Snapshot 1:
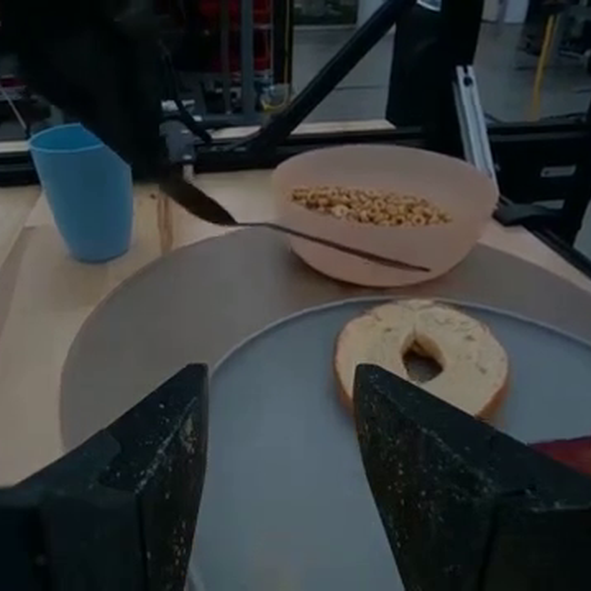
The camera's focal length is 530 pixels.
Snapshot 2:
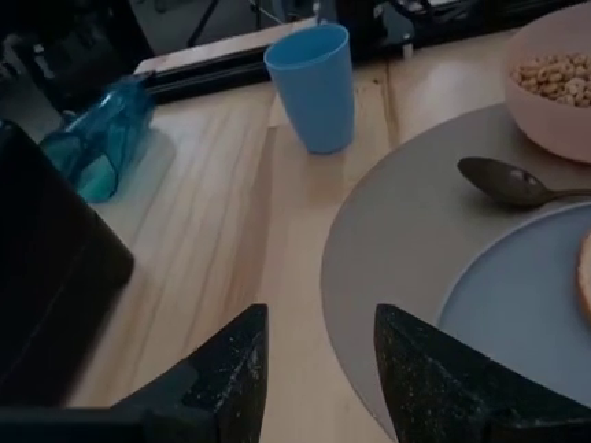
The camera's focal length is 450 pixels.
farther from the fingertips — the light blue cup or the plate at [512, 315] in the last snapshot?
light blue cup
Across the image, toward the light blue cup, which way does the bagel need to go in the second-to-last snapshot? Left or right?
left
